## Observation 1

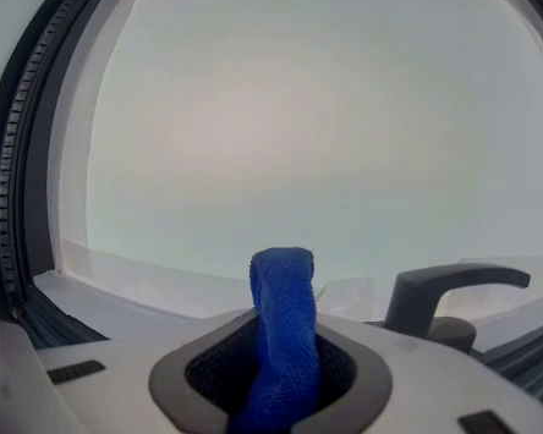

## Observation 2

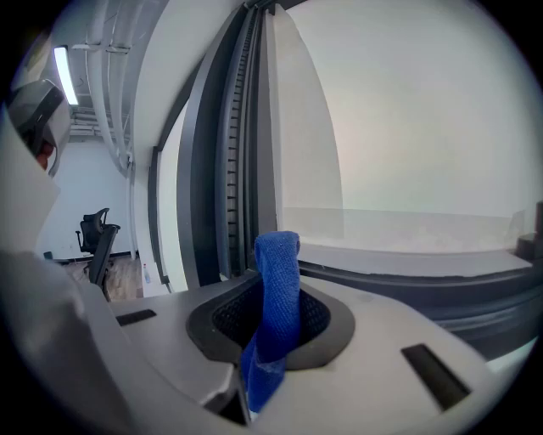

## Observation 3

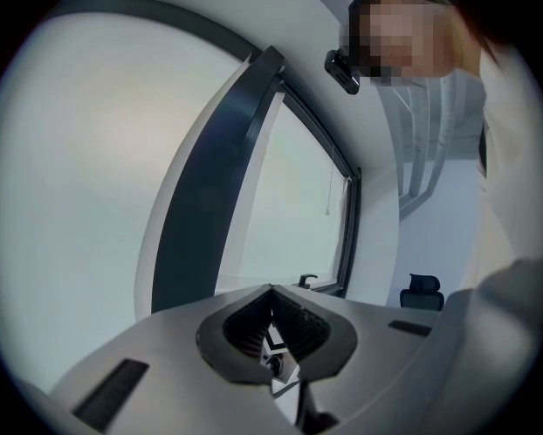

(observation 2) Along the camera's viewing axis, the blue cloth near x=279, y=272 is 0.076 metres out.
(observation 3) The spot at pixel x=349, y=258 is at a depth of 0.753 metres.
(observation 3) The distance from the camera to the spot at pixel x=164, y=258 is 0.156 metres.
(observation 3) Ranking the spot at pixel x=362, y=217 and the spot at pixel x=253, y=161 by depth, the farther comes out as the spot at pixel x=362, y=217.
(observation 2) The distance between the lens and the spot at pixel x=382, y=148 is 0.107 metres.
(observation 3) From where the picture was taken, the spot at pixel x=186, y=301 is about 0.175 metres away.
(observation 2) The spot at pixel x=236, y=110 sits 0.135 metres from the camera.
